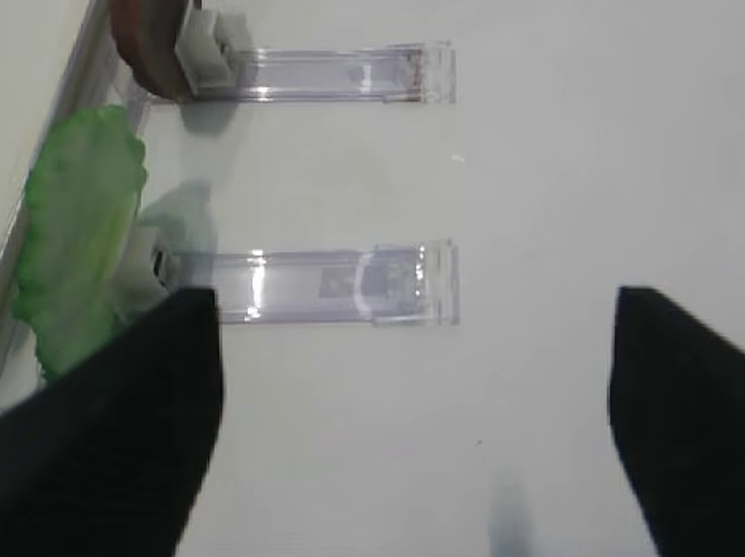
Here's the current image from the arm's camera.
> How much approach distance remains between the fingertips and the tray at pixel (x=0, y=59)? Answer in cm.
Roughly 32.8 cm.
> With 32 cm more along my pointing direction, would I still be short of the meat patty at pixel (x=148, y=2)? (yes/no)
No
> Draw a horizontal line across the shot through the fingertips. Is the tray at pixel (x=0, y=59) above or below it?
In the shot, the tray at pixel (x=0, y=59) is above the fingertips.
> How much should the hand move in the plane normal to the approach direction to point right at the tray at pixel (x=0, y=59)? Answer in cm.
It's 23.1 cm left and 3.2 cm down in the gripper's frame.
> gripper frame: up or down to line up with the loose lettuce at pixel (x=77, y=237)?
It's down in the gripper's frame.
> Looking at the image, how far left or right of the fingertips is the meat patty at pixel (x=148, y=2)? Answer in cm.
From here, 12.1 cm left.
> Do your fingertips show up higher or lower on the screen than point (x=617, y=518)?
In the picture, the fingertips appear higher than point (x=617, y=518).
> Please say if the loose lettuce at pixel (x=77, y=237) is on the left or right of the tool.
Pretty sure it's left.
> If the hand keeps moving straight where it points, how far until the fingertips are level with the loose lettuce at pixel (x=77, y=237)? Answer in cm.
The loose lettuce at pixel (x=77, y=237): 15.6 cm.
